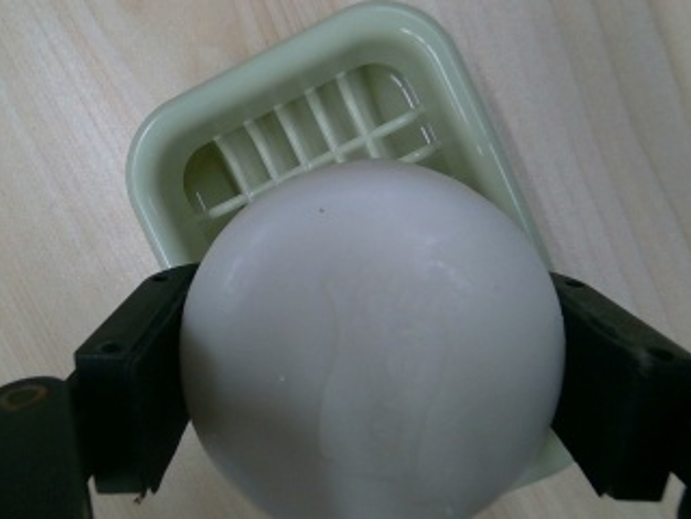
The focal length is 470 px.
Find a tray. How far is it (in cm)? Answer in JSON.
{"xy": [182, 141], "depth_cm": 11.2}
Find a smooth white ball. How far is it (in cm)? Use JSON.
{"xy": [374, 334], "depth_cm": 6.7}
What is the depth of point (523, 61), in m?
0.13
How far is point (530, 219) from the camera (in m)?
0.11
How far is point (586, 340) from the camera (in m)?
0.08
